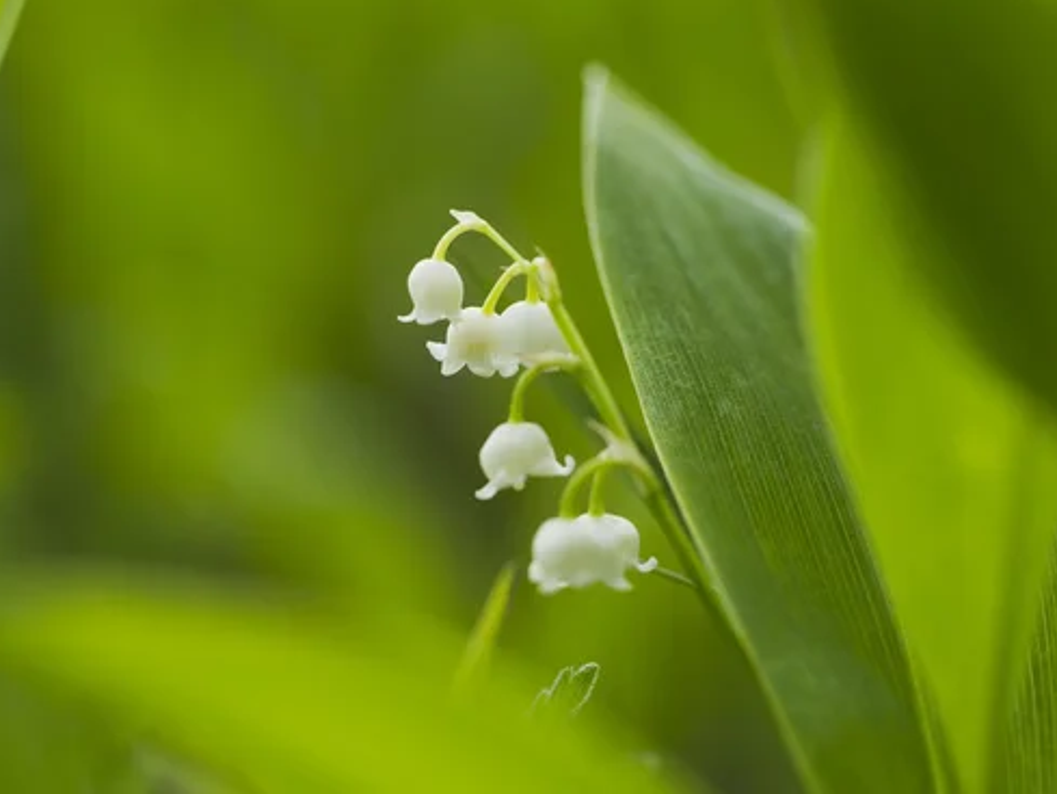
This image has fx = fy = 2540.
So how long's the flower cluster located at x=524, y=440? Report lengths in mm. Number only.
36
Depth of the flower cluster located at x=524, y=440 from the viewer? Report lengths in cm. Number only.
23.2
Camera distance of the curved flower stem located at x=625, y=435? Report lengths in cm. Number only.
22.0
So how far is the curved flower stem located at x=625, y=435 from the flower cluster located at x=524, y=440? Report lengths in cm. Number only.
1.5
